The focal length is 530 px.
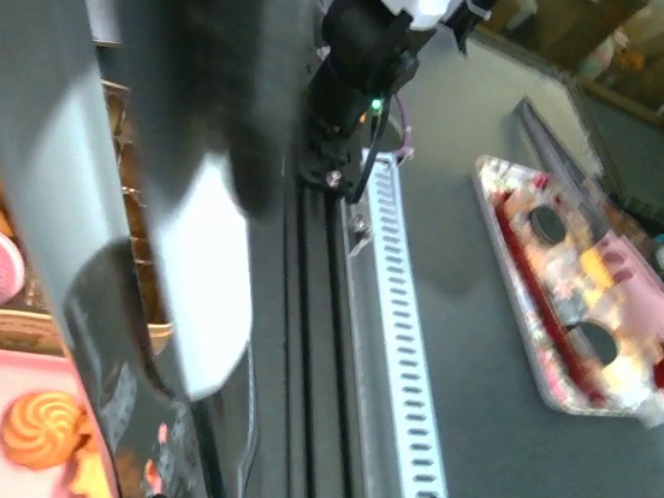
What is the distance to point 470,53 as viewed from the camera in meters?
0.79

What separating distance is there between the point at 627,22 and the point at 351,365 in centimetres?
325.3

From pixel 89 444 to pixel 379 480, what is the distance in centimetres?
20.0

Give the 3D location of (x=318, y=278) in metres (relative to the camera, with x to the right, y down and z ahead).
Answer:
(-0.012, 0.024, 0.432)

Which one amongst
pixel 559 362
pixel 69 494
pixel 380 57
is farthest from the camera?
pixel 559 362

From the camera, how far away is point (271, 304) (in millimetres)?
396

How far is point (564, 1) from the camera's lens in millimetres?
2771

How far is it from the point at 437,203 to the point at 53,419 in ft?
1.36

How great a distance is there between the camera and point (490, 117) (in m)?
0.72

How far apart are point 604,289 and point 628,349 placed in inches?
2.60

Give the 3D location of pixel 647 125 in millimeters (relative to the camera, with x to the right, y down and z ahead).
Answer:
(1836, -721, 3144)

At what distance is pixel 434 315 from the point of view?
479 mm

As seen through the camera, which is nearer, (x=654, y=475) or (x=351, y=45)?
(x=351, y=45)

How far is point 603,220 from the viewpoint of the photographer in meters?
0.61

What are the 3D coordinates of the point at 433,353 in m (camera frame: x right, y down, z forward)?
(0.086, 0.089, 0.456)

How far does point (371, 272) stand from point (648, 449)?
339mm

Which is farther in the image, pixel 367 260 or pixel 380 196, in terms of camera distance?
pixel 380 196

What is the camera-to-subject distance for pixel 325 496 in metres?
0.35

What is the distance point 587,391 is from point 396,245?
224 mm

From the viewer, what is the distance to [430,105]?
65.5 cm

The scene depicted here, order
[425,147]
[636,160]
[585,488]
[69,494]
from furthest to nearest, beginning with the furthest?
1. [636,160]
2. [425,147]
3. [585,488]
4. [69,494]

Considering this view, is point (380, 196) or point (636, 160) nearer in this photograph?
point (380, 196)

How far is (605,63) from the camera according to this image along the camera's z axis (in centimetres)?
303.6
